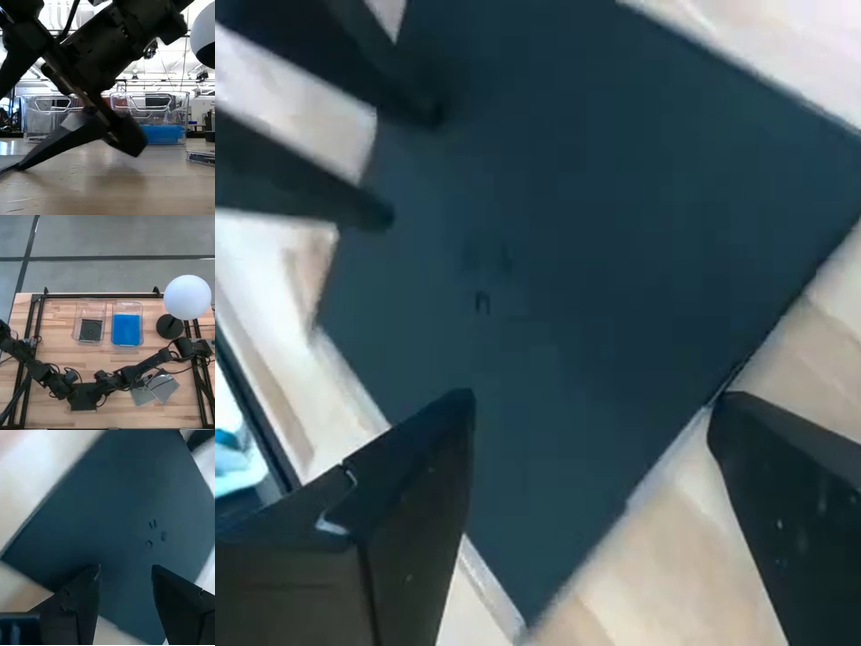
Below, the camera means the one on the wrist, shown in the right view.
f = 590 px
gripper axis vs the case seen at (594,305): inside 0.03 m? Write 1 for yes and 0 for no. 1
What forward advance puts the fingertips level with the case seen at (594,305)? 0.015 m.
